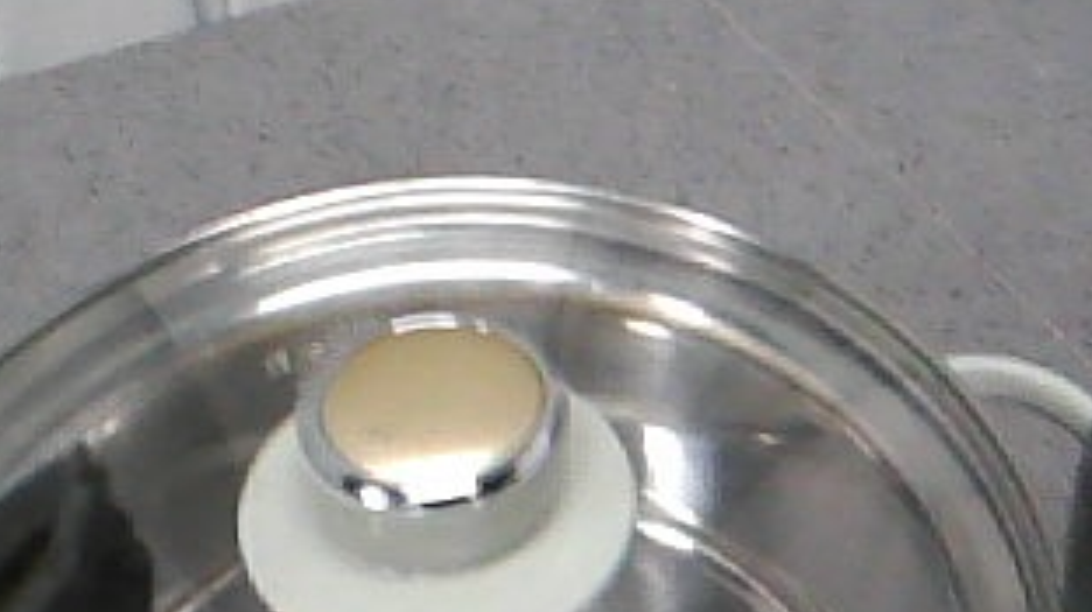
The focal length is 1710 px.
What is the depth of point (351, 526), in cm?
28.7
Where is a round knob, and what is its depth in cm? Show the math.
Position in the image: (432, 424)
Opposite edges: (302, 444), (554, 444)
Size in the image = 554 - 302 = 252 px
Real size ≈ 4.2 cm
Distance from the camera = focal length · real size / size in the image = 1710 · 4.2 / 252 = 28.5 cm
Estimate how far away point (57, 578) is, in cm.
9.6
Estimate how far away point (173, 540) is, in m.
0.391
